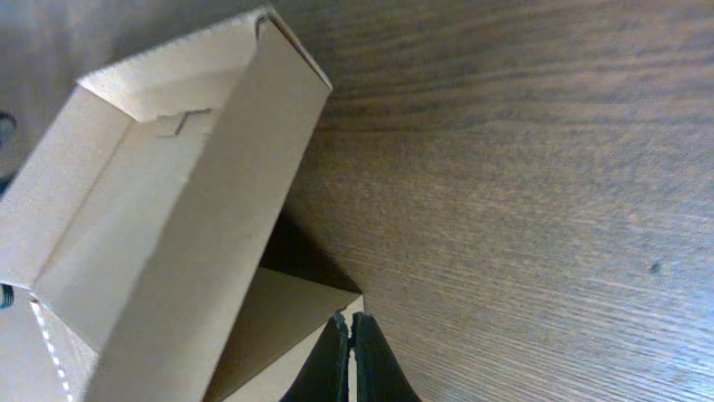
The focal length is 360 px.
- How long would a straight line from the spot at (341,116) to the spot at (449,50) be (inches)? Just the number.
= 2.2
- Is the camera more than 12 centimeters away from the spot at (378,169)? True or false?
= true
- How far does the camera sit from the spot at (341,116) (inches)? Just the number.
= 6.6
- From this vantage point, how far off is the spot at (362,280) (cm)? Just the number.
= 18.8
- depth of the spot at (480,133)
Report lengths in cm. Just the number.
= 13.2
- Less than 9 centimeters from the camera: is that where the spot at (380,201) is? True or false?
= false
